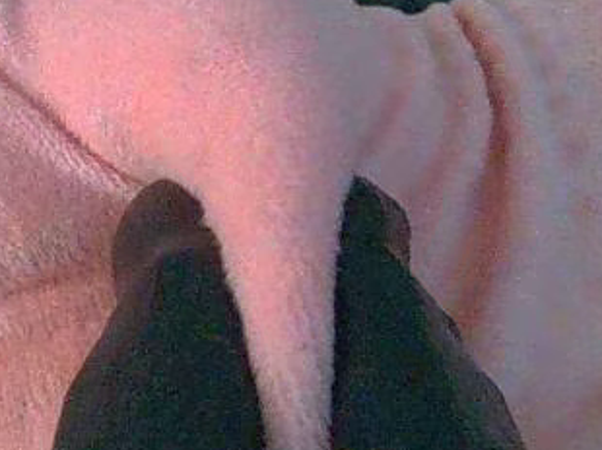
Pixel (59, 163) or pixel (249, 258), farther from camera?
Pixel (59, 163)
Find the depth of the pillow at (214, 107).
Roughly 8.7 centimeters
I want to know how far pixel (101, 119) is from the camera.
Roughly 10.5 centimeters
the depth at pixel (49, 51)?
Roughly 11.2 centimeters
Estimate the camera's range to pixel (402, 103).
Roughly 13.0 centimeters
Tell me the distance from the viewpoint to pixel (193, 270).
Roughly 6.9 centimeters
